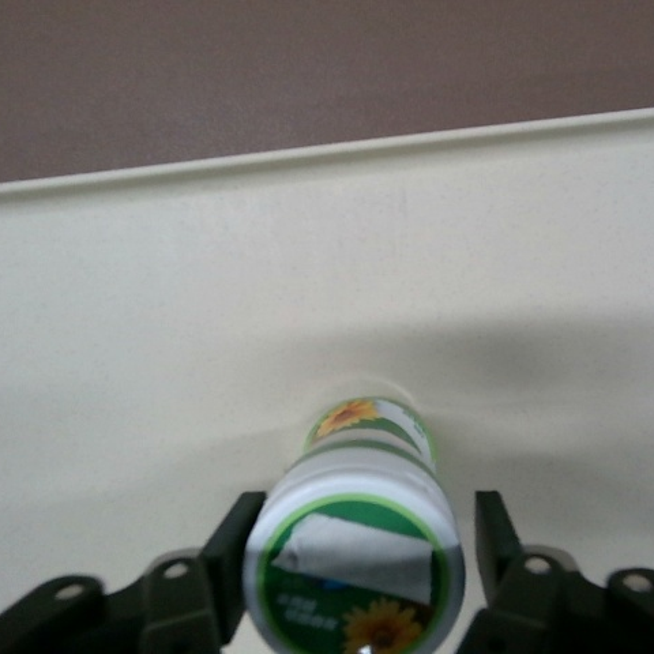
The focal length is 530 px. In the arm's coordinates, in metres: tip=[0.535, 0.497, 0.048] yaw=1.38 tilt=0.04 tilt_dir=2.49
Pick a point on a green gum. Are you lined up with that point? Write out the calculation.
Green gum: at (354, 559)
Spot straight below the gripper: (372, 508)
Error right in the picture ≈ -0.002 m
Error up in the picture ≈ 0.001 m
Picture right, in the arm's axes = (cos(yaw), sin(yaw)) = (cos(1.38), sin(1.38)) = (0.190, 0.982)
Picture up, in the arm's axes = (-sin(yaw), cos(yaw)) = (-0.982, 0.190)
Move = error right × picture right + error up × picture up = -0.002 × (0.190, 0.982) + 0.001 × (-0.982, 0.190) = (-0.001, -0.002) m
Target = tip + move = (0.535, 0.497) + (-0.001, -0.002) = (0.534, 0.495) m
Distance to move = √((-0.001)² + (-0.002)²) = 0.002 m
Lined up (within 0.02 m)? 0.002 < 0.02, so yes
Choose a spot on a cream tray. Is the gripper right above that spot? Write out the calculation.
Cream tray: at (575, 273)
Spot straight below the gripper: (372, 508)
Error right in the picture ≈ 0.078 m
Error up in the picture ≈ 0.068 m
Picture right, in the arm's axes = (cos(yaw), sin(yaw)) = (cos(1.38), sin(1.38)) = (0.190, 0.982)
Picture up, in the arm's axes = (-sin(yaw), cos(yaw)) = (-0.982, 0.190)
Move = error right × picture right + error up × picture up = 0.078 × (0.190, 0.982) + 0.068 × (-0.982, 0.190) = (-0.052, 0.090) m
Target = tip + move = (0.535, 0.497) + (-0.052, 0.090) = (0.483, 0.587) m
Distance to move = √((-0.052)² + 0.090²) = 0.104 m
Lined up (within 0.02 m)? 0.104 ≥ 0.02, so no
